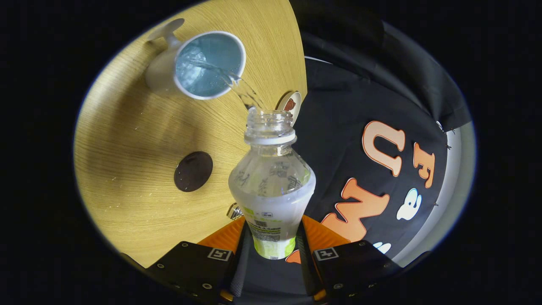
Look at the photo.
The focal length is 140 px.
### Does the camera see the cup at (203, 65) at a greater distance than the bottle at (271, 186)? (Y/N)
Y

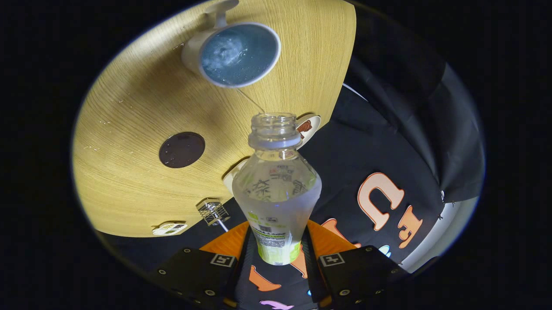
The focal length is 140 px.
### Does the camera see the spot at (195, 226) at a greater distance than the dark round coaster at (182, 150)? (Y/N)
Y

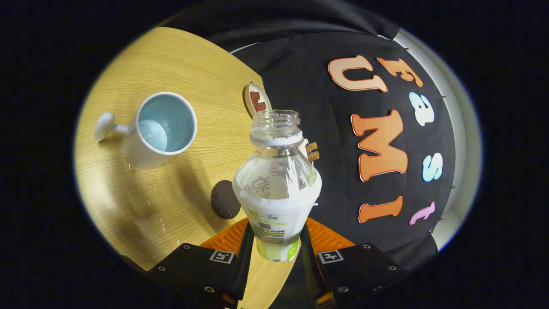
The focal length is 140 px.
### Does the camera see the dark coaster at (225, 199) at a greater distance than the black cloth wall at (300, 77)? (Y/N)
N

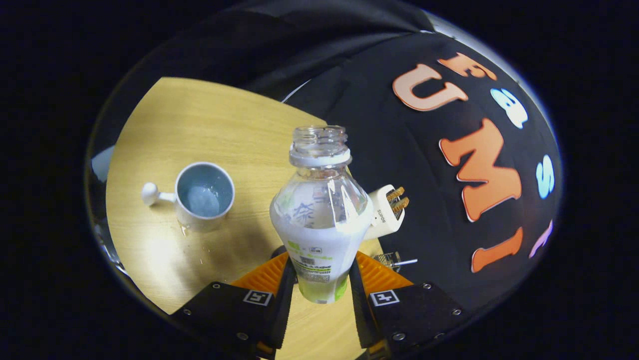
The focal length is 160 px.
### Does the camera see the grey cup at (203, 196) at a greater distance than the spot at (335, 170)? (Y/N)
Y

